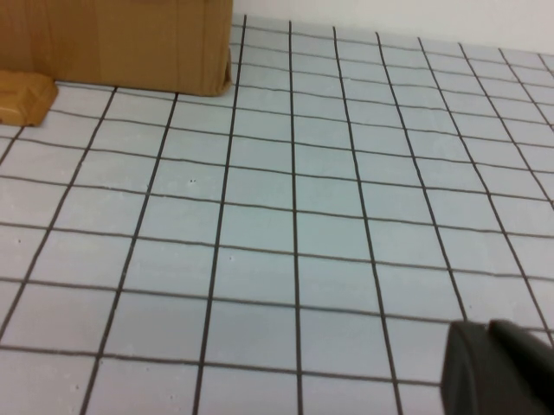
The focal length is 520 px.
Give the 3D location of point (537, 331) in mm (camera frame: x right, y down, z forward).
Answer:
(153, 66, 309)

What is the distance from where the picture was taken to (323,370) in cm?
26.7

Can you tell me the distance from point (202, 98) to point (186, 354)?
24.3 cm

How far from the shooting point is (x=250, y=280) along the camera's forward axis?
0.990 ft

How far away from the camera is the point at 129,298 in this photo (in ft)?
0.914

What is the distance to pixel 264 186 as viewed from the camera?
366 millimetres

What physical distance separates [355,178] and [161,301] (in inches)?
7.05

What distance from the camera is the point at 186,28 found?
0.393m

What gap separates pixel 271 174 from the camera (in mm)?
378

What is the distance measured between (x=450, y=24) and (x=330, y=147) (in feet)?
0.909

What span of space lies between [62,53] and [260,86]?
16.2 cm

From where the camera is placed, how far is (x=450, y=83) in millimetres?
530

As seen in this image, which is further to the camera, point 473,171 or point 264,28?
point 264,28

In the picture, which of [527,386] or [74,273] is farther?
[74,273]

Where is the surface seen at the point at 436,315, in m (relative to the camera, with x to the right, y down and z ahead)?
(0.094, 0.056, 0.305)

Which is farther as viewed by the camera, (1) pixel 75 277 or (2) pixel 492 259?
(2) pixel 492 259

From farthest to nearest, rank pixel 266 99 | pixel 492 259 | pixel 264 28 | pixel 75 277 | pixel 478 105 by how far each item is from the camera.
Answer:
pixel 264 28
pixel 478 105
pixel 266 99
pixel 492 259
pixel 75 277

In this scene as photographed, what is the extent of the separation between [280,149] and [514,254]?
0.181 meters

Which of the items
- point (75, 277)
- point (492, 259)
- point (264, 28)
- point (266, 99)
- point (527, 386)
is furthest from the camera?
point (264, 28)

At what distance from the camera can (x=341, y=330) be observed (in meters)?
0.286

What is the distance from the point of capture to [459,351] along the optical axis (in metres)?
0.106

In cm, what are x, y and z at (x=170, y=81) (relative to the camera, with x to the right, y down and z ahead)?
(-8.4, -11.2, 42.7)

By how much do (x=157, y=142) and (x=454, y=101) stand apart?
0.289 m
